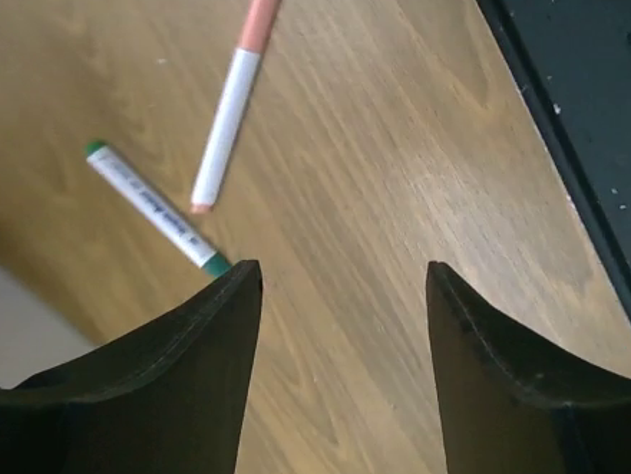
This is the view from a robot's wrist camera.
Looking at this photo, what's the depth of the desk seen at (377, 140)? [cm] Close to 27.7 cm.
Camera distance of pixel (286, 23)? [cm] The depth is 27.2 cm.
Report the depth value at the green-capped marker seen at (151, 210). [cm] It's roughly 31.8 cm from the lens.
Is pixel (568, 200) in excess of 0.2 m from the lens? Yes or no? Yes
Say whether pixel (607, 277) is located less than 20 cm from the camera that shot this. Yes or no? No
